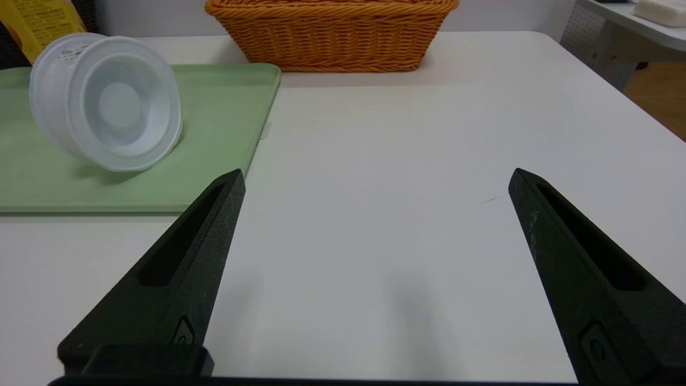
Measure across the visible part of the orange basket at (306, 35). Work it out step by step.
True span ~ 24.3 cm
Edge pixels: (230, 35), (434, 35)
Span in pixels = 434 - 230 = 204 px
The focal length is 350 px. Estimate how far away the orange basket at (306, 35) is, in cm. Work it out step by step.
Depth = focal length * true span / span in pixels = 350 * 24.3 / 204 = 41.7 cm
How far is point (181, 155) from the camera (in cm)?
31.6
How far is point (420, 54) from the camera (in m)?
0.429
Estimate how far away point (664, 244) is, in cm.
23.0
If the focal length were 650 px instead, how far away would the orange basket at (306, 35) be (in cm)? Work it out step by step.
Depth = focal length * true span / span in pixels = 650 * 24.3 / 204 = 77.4 cm
